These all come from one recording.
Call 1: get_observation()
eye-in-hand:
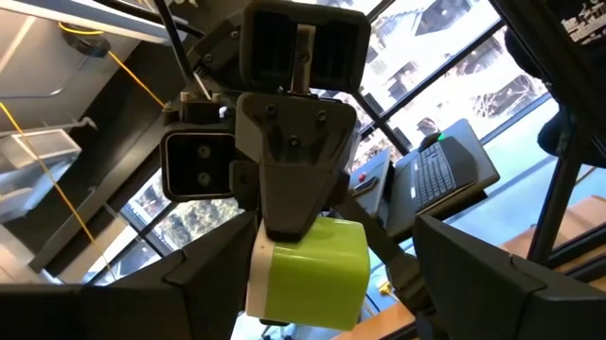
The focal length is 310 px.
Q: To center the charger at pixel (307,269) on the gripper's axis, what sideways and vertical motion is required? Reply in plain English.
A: 9 mm to the left and 6 mm down, roughly.
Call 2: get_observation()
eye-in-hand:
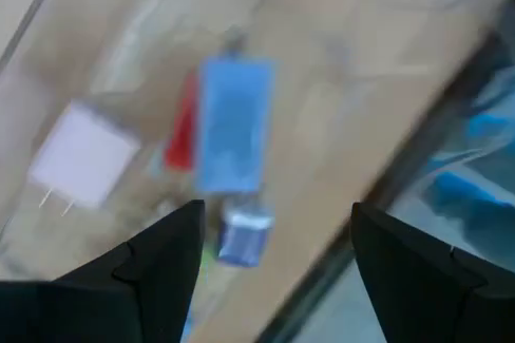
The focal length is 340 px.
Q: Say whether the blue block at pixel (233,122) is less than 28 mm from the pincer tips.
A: no
